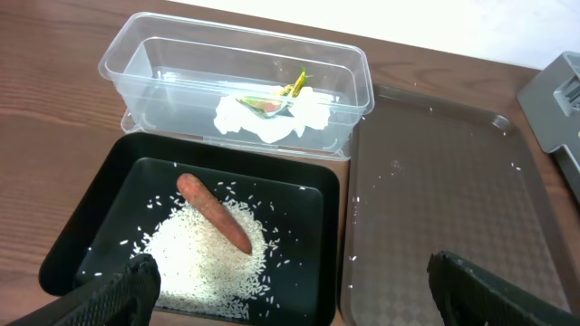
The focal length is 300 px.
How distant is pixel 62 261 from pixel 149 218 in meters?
0.09

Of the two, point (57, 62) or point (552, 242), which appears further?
point (57, 62)

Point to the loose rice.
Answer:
(204, 258)

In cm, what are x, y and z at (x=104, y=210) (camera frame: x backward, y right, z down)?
(-32.7, -21.0, 5.3)

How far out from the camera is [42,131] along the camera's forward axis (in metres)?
0.39

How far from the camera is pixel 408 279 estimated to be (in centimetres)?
34.5

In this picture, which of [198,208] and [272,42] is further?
[272,42]

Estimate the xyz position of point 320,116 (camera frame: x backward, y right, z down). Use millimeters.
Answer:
(-363, 35, -58)

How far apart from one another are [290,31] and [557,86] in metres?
0.50

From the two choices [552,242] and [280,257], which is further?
[552,242]

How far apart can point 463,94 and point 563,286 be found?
1.160 feet

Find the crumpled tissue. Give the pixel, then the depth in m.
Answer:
[261,122], 0.389 m

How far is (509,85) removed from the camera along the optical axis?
0.61 meters

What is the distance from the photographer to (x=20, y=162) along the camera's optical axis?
0.36 m

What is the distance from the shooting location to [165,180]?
1.203ft

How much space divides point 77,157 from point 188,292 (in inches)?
9.06

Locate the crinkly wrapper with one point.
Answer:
(282, 94)

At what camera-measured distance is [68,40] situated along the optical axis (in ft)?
1.61

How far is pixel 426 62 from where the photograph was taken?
2.018ft

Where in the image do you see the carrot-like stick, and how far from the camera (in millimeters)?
(213, 213), 324 millimeters

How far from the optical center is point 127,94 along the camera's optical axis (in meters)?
0.34
